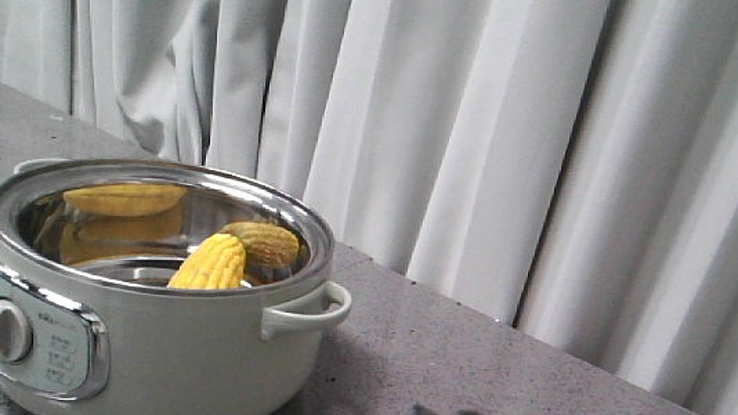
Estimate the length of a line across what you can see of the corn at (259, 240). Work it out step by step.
Physical size ≈ 3.7 cm
Edges: (257, 264), (261, 223)
Size in the image = √((261 - 257)² + (264 - 223)²) = 41 px
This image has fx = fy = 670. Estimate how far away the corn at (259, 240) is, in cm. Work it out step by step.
Distance = focal length · physical size / size in the image = 670 · 3.7 / 41 = 60.5 cm
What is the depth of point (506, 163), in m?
0.738
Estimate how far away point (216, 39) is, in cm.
92.1
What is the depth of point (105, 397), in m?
0.433
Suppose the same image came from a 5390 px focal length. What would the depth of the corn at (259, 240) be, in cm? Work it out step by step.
Distance = focal length · physical size / size in the image = 5390 · 3.7 / 41 = 486.4 cm
